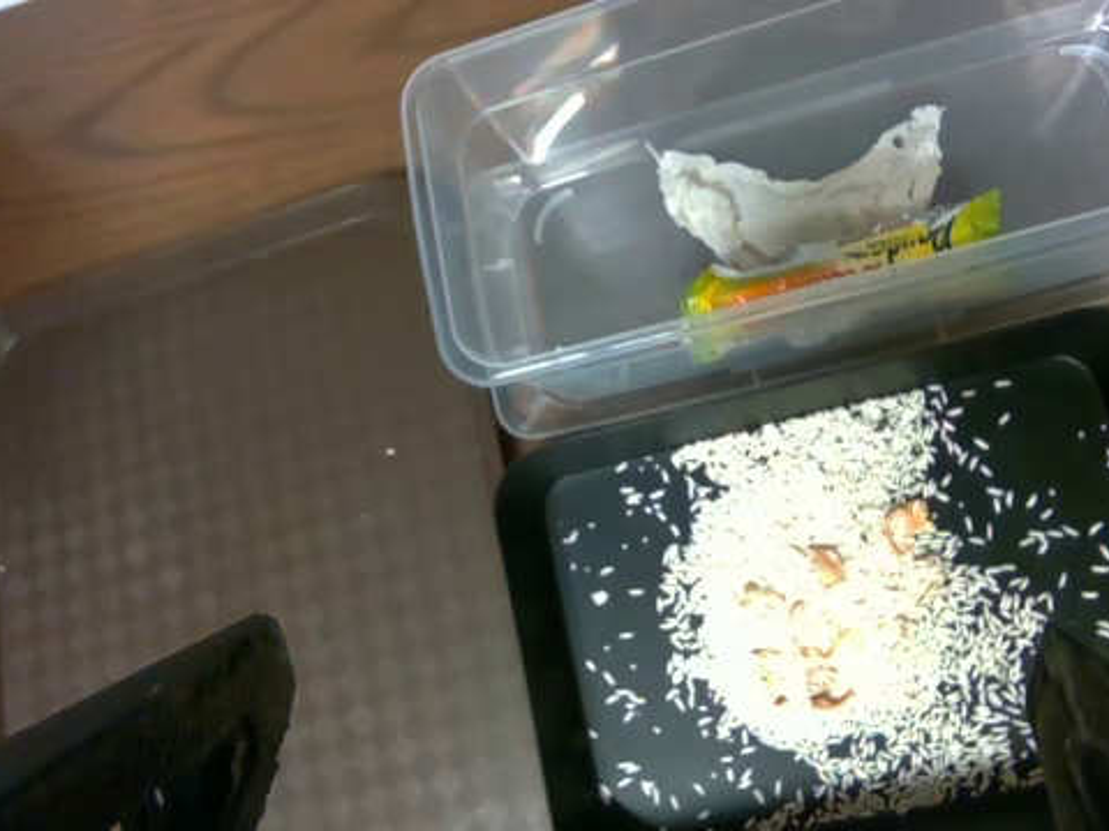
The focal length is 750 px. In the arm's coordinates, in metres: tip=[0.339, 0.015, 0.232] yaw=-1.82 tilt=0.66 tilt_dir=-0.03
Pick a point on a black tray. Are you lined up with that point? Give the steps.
Black tray: pixel (1096, 345)
Spot straight below the gripper: (744, 605)
Offset right in the picture ≈ 0.149 m
Offset up in the picture ≈ 0.107 m
Picture right, in the arm's axes = (cos(yaw), sin(yaw)) = (cos(-1.82), sin(-1.82)) = (-0.247, -0.969)
Picture up, in the arm's axes = (-sin(yaw), cos(yaw)) = (0.969, -0.247)
Move = offset right · picture right + offset up · picture up = 0.149 · (-0.247, -0.969) + 0.107 · (0.969, -0.247) = (0.067, -0.171) m
New position = tip + move = (0.339, 0.015) + (0.067, -0.171) = (0.406, -0.156) m
Distance to move = √(0.067² + (-0.171)²) = 0.184 m
Lined up (within 0.02 m)? 0.184 ≥ 0.02, so no
